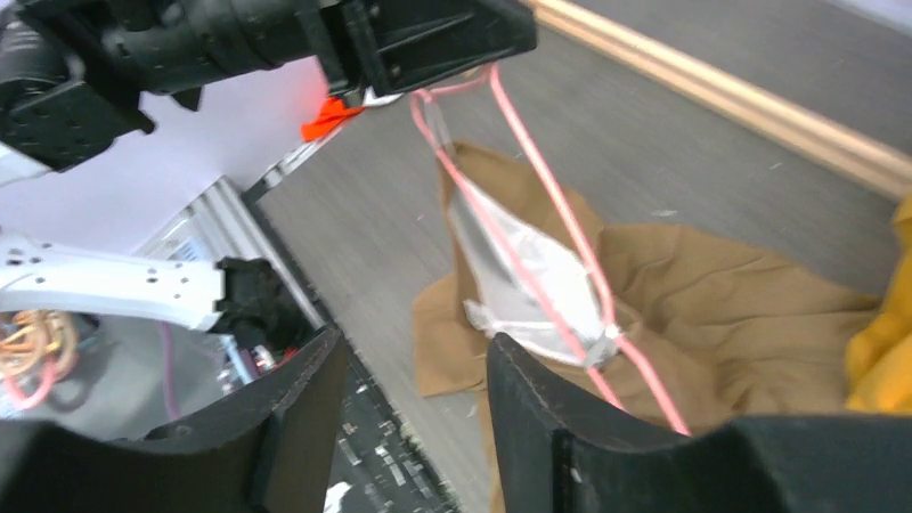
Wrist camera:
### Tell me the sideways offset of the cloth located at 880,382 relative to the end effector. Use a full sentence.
The arm's lateral step to align the jaws with the cloth located at 880,382 is 33.4 cm to the right.

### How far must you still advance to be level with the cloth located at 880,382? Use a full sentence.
The gripper's remaining advance to be level with the cloth located at 880,382 is 8.6 cm.

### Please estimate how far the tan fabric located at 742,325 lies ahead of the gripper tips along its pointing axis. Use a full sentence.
The forward offset of the tan fabric from the gripper's fingertips along the approach axis is 18.3 cm.

